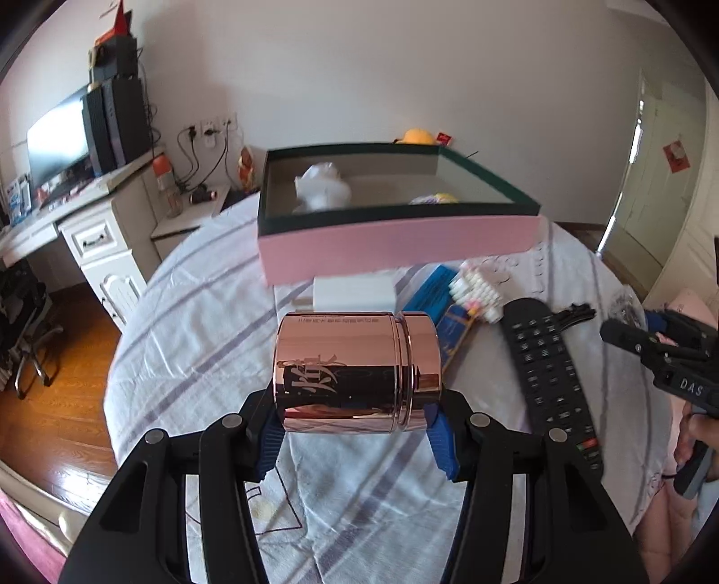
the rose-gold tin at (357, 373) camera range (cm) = 7.6
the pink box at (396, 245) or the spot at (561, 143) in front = pink box at (396, 245)
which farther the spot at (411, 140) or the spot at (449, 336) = spot at (411, 140)
